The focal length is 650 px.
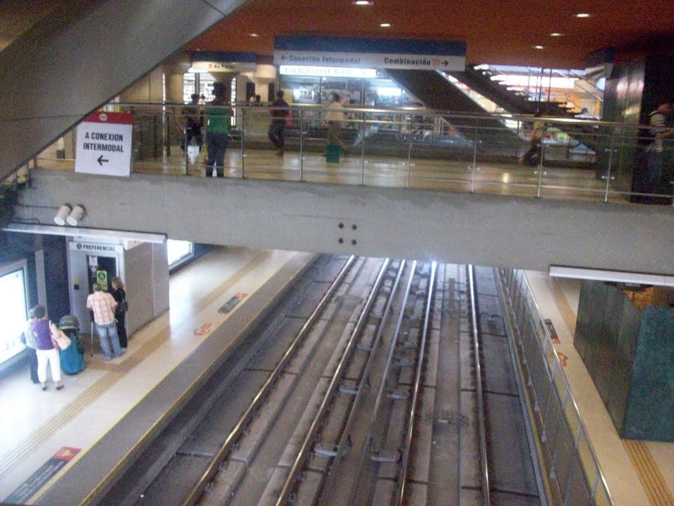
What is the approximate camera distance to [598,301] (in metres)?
9.94

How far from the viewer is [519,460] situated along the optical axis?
29.4ft

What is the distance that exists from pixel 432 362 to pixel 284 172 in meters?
5.29

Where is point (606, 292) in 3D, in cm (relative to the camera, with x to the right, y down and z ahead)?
(399, 58, 968)

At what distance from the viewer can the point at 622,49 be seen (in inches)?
401

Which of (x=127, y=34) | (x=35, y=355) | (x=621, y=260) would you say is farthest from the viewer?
(x=35, y=355)

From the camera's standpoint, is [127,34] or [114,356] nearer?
[127,34]

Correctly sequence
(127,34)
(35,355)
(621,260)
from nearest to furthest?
(127,34), (621,260), (35,355)

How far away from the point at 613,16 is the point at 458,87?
29.5ft

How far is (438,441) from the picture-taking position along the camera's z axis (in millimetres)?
9367

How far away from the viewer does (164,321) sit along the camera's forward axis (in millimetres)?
12312

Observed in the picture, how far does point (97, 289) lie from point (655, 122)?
8220 mm

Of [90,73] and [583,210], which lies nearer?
[90,73]

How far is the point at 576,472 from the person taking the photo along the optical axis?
635cm

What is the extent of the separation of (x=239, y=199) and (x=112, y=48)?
2642 millimetres

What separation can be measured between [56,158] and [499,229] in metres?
6.51

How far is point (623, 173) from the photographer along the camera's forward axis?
8.00 m

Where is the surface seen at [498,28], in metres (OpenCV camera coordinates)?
(2.26, -3.14, 9.14)

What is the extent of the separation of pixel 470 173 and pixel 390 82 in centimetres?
859

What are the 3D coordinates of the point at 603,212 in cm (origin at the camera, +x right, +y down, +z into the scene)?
(294, -45, 722)

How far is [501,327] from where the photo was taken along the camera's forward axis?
14609mm

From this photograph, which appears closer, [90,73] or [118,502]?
[90,73]

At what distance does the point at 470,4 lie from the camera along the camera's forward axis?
285 inches
